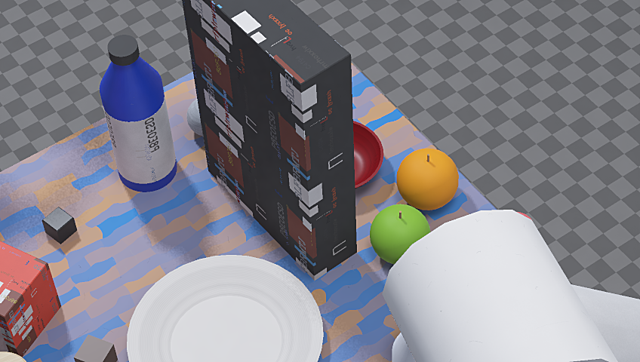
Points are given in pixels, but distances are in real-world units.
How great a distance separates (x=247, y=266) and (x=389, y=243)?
14.8cm

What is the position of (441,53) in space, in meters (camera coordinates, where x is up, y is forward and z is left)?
(0.225, 2.622, -0.214)

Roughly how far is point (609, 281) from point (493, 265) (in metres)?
1.530

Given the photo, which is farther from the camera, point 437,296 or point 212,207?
point 212,207

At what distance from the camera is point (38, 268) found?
1.442 meters

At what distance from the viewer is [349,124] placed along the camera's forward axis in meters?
1.370

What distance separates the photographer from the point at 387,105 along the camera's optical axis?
65.37 inches

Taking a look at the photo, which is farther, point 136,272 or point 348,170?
point 136,272

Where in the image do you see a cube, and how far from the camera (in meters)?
[59, 225], 1.543 meters

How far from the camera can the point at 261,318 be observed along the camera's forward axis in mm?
1485

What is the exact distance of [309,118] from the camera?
1.322m

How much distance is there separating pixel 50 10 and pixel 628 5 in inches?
41.48

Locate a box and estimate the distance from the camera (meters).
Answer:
(278, 122), 1.368 meters

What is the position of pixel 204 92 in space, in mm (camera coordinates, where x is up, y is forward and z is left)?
(89, 1490, 117)

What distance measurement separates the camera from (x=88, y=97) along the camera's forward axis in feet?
8.494

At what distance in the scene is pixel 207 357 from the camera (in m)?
1.460

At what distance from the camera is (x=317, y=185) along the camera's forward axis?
1403 millimetres

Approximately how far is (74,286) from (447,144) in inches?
42.89

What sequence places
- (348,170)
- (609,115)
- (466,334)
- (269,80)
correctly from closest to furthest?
(466,334)
(269,80)
(348,170)
(609,115)
